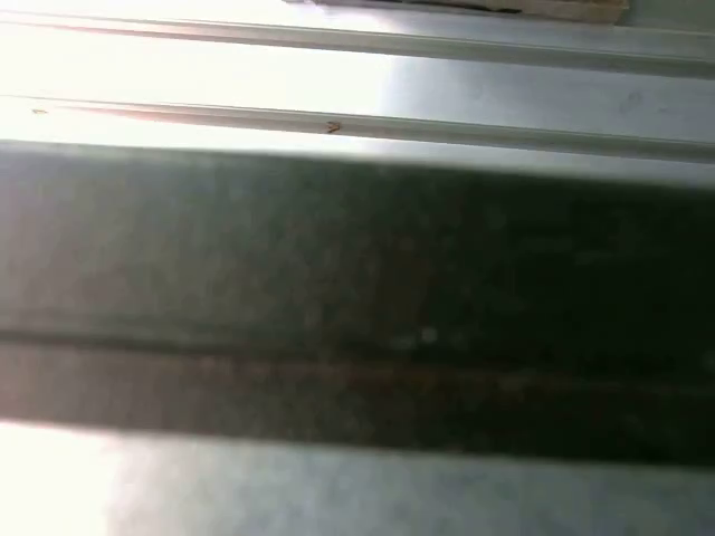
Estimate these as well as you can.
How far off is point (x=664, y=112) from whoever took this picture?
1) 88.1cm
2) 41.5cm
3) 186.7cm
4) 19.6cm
4
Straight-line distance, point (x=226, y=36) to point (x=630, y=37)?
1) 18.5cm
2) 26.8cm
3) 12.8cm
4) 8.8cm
1
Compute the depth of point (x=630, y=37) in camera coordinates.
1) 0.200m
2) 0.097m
1
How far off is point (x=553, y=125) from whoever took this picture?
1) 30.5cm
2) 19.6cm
2
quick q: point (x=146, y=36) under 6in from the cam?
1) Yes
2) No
2
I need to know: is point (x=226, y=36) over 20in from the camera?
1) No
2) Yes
1
